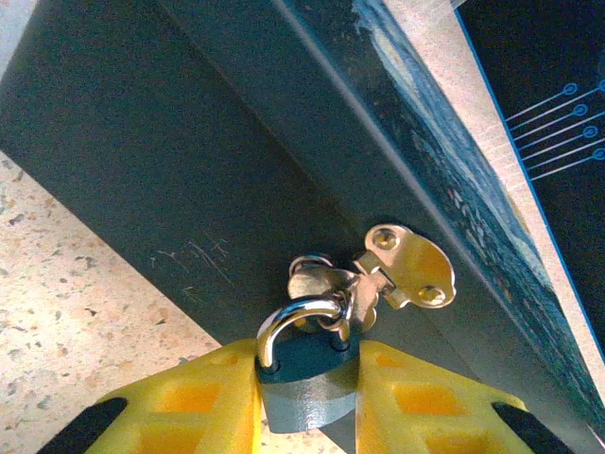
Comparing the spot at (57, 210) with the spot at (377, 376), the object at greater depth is the spot at (57, 210).
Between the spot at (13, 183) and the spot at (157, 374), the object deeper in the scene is the spot at (13, 183).
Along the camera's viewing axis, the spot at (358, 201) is 66mm out.
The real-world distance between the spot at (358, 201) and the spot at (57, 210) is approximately 95mm.
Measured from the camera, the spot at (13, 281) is 99mm away.
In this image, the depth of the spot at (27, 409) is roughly 92mm.
